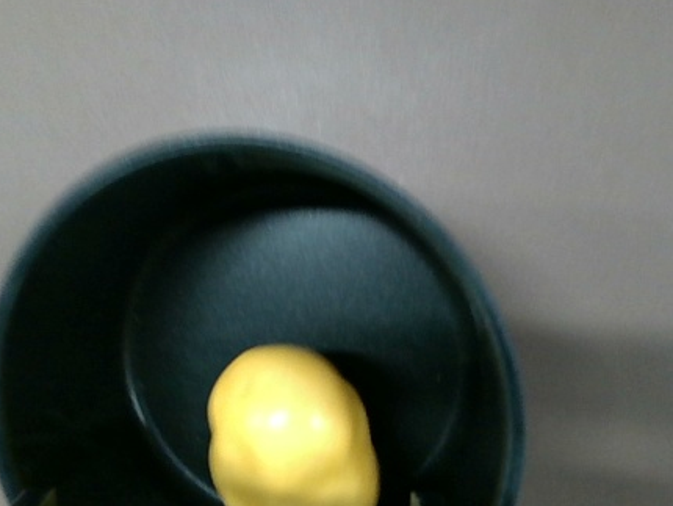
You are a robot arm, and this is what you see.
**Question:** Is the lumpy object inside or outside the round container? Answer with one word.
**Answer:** Inside

**Question:** which of the pot located at column 291, row 285 and the point located at column 291, row 450 does the camera see from farther away
Use a full sentence.
**Answer:** Between the point located at column 291, row 450 and the pot located at column 291, row 285, the one that lies farther from the camera is the pot.

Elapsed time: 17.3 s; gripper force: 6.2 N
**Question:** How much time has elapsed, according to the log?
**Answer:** 17.3 s

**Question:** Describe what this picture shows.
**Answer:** A smooth, lumpy yellow object sits inside a dark, round, pot-like container on a plain grayish surface.

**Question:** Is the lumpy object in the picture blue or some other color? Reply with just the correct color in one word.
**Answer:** Yellow

**Question:** Can you estimate how far the point located at column 291, row 450 is from the pot located at column 291, row 285 (cm)? Use a full sentence.
**Answer:** The pot located at column 291, row 285 and the point located at column 291, row 450 are 7.1 centimetres apart.

